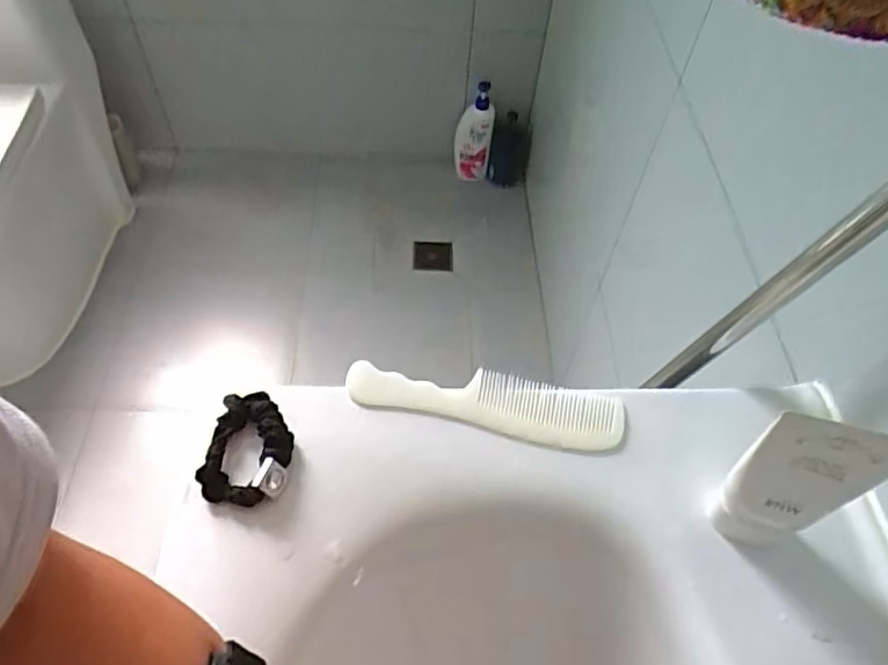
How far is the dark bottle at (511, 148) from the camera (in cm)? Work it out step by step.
Opposite edges: (514, 110), (503, 187)
Real size ≈ 20.2 cm
Size in the image = √((514 − 503)² + (187 − 110)²) = 78 px
Focal length ≈ 650 px
Depth = focal length × real size ÷ size in the image = 650 × 20.2 ÷ 78 = 168.3 cm
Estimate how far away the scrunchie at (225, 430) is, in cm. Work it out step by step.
Opposite edges: (247, 394), (248, 508)
Real size ≈ 8.2 cm
Size in the image = √((248 − 247)² + (508 − 394)²) = 114 px
Depth = focal length × real size ÷ size in the image = 650 × 8.2 ÷ 114 = 46.8 cm
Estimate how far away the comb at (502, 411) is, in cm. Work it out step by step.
Opposite edges: (348, 371), (625, 431)
Real size ≈ 22.1 cm
Size in the image = √((625 − 348)² + (431 − 371)²) = 283 px
Depth = focal length × real size ÷ size in the image = 650 × 22.1 ÷ 283 = 50.8 cm
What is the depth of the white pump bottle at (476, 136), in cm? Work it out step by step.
Opposite edges: (481, 80), (466, 181)
Real size ≈ 26.2 cm
Size in the image = √((481 − 466)² + (181 − 80)²) = 102 px
Depth = focal length × real size ÷ size in the image = 650 × 26.2 ÷ 102 = 167.0 cm
